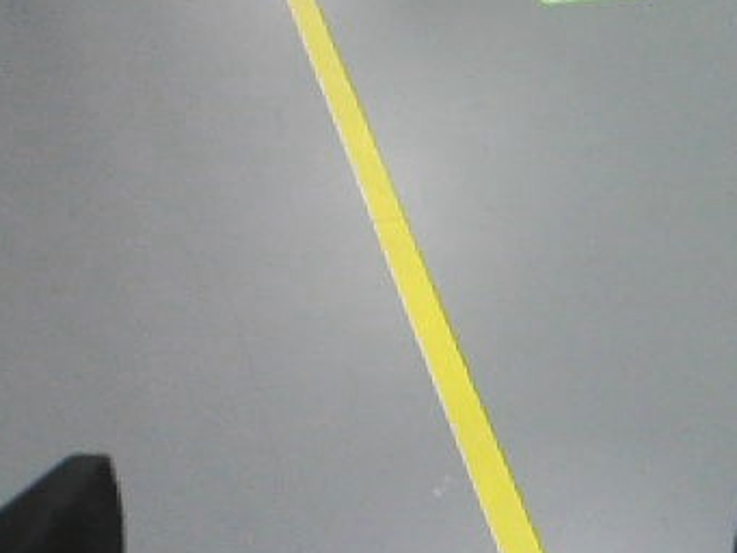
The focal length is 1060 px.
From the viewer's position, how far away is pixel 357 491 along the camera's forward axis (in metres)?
1.356

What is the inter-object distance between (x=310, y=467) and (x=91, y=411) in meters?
0.292

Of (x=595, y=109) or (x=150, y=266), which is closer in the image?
(x=150, y=266)

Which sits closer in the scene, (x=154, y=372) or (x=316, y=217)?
(x=154, y=372)

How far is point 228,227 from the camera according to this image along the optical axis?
163.0 centimetres

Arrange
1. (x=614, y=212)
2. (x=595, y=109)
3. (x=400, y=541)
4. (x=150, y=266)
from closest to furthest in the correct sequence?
(x=400, y=541) → (x=150, y=266) → (x=614, y=212) → (x=595, y=109)

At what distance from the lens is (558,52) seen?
1.978 meters

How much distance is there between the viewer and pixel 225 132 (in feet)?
5.798

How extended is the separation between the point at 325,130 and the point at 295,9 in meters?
0.335

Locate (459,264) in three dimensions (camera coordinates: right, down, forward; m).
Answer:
(0.138, -0.018, 1.614)

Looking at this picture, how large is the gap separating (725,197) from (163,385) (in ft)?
3.165

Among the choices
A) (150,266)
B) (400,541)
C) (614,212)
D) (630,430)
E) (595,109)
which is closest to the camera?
(400,541)

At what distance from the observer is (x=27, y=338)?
1479 millimetres

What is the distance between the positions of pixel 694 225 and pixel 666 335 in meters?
0.246

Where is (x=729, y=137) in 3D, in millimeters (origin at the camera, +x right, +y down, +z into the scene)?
(641, -248, 1859)

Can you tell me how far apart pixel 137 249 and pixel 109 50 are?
18.45 inches

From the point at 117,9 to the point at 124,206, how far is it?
0.494 metres

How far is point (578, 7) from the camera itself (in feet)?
6.820

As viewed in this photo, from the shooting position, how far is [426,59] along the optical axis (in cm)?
193.5

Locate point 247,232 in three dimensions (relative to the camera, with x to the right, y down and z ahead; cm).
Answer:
(-18.3, -6.7, 162.9)

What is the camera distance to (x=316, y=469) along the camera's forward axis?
137.3cm

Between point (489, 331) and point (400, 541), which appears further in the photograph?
point (489, 331)

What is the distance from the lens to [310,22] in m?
1.975
